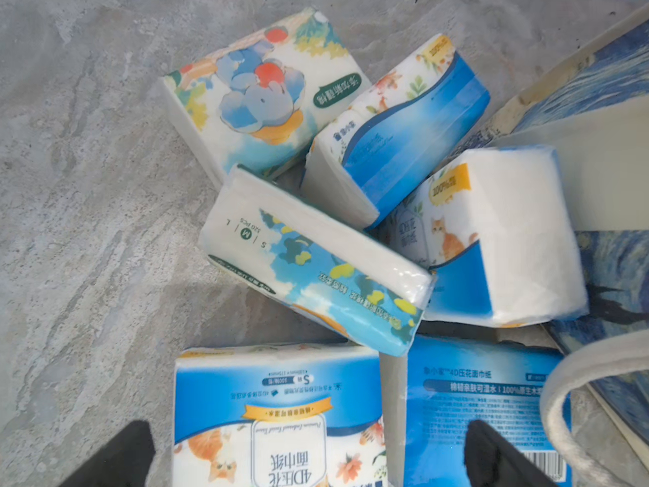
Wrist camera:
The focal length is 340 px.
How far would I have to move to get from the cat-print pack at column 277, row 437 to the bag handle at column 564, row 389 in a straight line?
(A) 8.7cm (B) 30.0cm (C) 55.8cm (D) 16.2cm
(D)
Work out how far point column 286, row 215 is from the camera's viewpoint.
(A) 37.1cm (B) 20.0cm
(B)
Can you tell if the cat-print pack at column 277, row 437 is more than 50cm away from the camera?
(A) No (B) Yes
(A)
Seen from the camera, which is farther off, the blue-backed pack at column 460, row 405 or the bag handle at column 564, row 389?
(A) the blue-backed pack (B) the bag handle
(A)
